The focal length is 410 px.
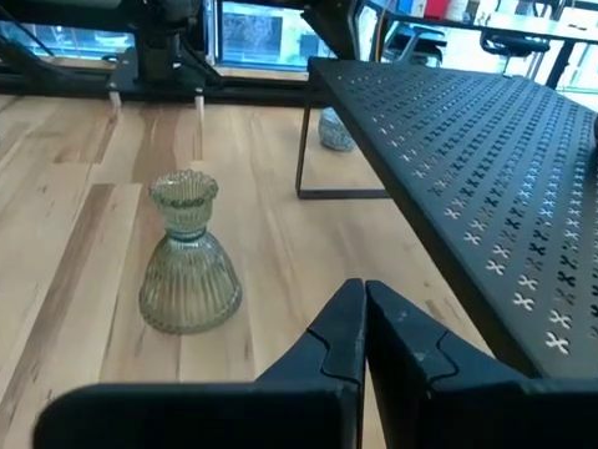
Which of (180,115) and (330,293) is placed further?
(180,115)

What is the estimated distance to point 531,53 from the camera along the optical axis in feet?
9.591

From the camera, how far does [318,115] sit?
0.605m

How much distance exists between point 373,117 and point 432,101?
66 mm

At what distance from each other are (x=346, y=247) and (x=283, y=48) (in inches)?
127.05

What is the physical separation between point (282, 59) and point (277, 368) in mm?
3501

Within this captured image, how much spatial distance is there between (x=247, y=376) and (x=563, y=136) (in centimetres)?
25.0

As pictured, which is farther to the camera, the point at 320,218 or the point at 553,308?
the point at 320,218

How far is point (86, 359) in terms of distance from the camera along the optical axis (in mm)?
249

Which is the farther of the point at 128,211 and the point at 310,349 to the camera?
the point at 128,211

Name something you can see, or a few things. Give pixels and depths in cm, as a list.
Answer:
- olive holder [188, 255]: 26.1 cm

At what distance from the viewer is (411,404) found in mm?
65

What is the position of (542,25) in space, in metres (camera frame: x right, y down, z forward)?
(1.571, -1.284, 2.484)

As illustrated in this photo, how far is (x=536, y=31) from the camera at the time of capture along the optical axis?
227.0 cm

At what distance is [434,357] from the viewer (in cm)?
6.3

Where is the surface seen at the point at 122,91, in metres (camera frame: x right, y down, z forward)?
(-0.230, -0.174, 0.550)

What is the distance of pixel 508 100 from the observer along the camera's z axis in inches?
11.82

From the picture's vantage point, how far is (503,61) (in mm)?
3196
